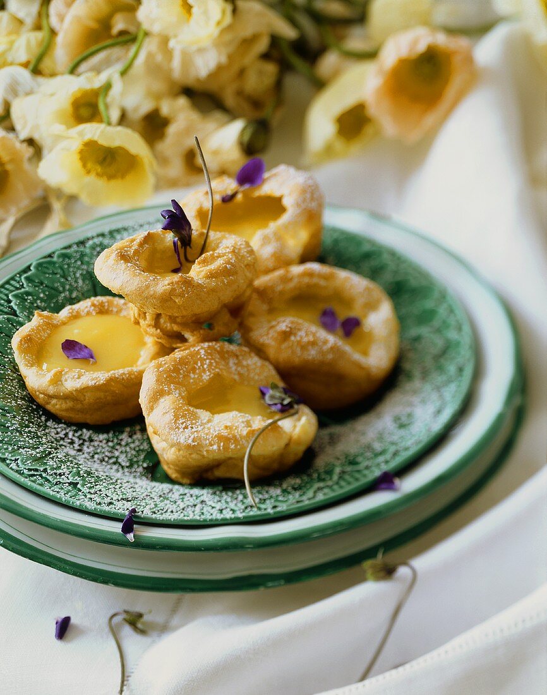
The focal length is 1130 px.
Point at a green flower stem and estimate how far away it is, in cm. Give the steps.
Position in the image: (393, 618)
Edge pixels: (364, 679), (414, 567)
Span in the image = sqrt((414 - 364)^2 + (679 - 567)^2) = 123 px
Physical span ≈ 4.9 cm
Depth = focal length * physical span / span in the image = 1130 * 4.9 / 123 = 45.0 cm
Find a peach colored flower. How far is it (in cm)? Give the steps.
Position in the image: (417, 81)
Edge pixels: (380, 126), (455, 36)
Span in the image = sqrt((455 - 380)^2 + (126 - 36)^2) = 117 px
Physical span ≈ 6.8 cm
Depth = focal length * physical span / span in the image = 1130 * 6.8 / 117 = 65.7 cm
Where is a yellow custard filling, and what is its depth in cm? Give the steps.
Position in the image: (98, 338)
Edge pixels: (40, 349), (143, 338)
Span in the image = sqrt((143 - 40)^2 + (349 - 338)^2) = 104 px
Physical span ≈ 4.3 cm
Depth = focal length * physical span / span in the image = 1130 * 4.3 / 104 = 46.7 cm
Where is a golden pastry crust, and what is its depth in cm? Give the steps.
Position in the image: (221, 431)
Edge pixels: (143, 383), (300, 457)
Span in the image = sqrt((300 - 143)^2 + (457 - 383)^2) = 174 px
Physical span ≈ 7.0 cm
Depth = focal length * physical span / span in the image = 1130 * 7.0 / 174 = 45.5 cm
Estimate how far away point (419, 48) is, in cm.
64.1
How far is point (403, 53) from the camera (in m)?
0.642
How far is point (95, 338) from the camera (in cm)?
46.6
